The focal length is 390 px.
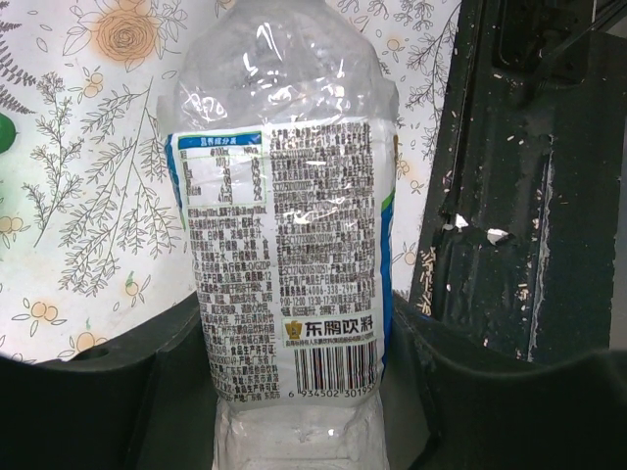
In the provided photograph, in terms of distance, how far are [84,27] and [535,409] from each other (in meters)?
0.338

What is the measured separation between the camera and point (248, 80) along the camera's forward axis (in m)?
0.090

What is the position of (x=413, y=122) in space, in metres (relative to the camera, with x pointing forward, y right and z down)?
(0.277, 0.078, -0.084)

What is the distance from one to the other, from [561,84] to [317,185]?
29.9cm

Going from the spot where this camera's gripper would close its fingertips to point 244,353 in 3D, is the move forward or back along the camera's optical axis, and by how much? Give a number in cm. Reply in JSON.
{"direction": "back", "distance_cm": 5.6}

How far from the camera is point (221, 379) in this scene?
0.314 feet

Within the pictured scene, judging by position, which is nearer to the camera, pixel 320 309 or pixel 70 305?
pixel 320 309

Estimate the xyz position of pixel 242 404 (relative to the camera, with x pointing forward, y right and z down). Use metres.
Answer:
(0.096, -0.016, 0.042)

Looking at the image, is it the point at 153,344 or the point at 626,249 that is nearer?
the point at 153,344

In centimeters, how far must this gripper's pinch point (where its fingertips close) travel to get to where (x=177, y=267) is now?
12.9

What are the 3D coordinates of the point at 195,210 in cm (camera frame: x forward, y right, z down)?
(9.1, -2.6, -0.7)

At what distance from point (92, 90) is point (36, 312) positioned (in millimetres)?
153

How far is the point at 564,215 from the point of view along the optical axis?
0.273 meters

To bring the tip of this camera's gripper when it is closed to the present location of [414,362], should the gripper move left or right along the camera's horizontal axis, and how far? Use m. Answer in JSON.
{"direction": "right", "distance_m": 0.025}

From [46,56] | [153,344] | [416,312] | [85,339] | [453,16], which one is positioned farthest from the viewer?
[453,16]

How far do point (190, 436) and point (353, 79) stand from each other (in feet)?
0.309

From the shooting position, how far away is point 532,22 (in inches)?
11.51

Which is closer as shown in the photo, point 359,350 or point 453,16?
point 359,350

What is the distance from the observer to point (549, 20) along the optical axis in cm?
29.3

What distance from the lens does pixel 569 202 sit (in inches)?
10.81

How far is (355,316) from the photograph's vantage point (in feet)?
0.301

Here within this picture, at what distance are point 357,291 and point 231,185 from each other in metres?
0.038

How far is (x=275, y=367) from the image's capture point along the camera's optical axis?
0.093 m

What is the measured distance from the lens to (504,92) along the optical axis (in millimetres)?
289

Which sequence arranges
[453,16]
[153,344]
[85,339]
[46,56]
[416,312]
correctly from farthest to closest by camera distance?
[453,16], [46,56], [85,339], [416,312], [153,344]

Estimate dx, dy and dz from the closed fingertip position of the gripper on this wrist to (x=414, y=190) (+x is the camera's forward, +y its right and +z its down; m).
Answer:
(0.119, 0.078, -0.052)
